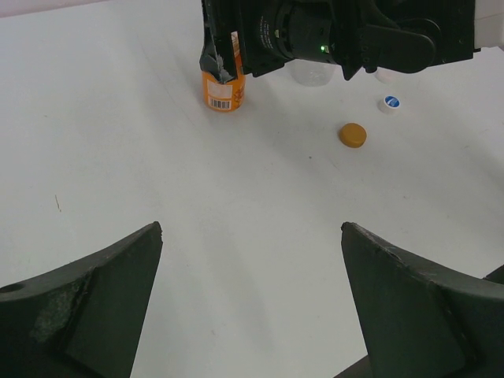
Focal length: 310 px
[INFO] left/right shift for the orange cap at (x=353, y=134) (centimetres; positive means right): +15.4
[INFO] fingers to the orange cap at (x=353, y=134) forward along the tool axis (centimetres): 28.1
